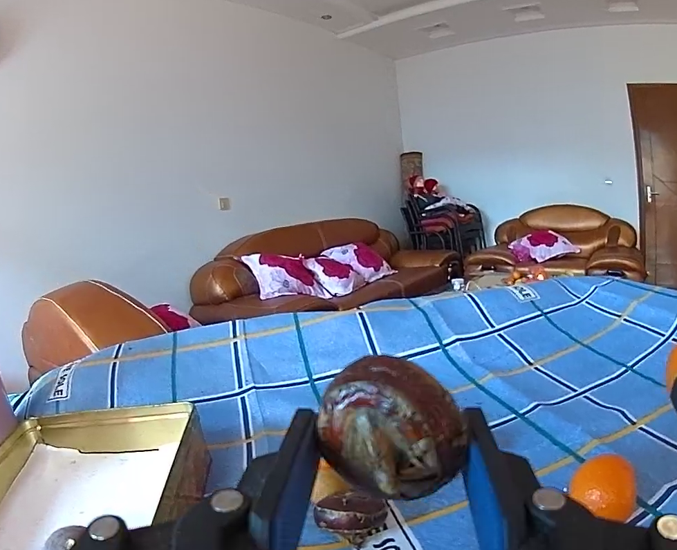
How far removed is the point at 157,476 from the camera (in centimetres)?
29.6

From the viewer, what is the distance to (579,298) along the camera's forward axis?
0.52m

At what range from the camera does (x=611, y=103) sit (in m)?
3.27

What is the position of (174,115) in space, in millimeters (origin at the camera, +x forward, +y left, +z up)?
(2624, 1146, 1111)

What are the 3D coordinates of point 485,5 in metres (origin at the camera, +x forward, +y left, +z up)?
(3.124, -1.243, 2.513)

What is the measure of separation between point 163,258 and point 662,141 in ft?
14.47

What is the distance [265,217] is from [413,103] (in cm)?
243.7

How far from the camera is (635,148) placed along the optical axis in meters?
3.21

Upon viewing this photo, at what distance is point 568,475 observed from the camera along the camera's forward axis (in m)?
0.23

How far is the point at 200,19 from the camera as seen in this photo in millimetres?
2676

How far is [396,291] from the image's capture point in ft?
9.40

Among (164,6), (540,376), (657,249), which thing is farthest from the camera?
(657,249)

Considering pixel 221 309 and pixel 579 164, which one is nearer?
pixel 221 309

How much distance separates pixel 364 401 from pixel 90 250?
8.596ft

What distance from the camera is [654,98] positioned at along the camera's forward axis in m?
3.00

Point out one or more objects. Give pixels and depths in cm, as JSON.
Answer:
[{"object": "tin", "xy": [54, 429], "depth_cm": 32.1}, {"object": "brown fruit", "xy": [391, 434], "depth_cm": 9.2}]

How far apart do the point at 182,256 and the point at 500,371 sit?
262.7 cm

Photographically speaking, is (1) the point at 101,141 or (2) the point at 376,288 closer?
(1) the point at 101,141
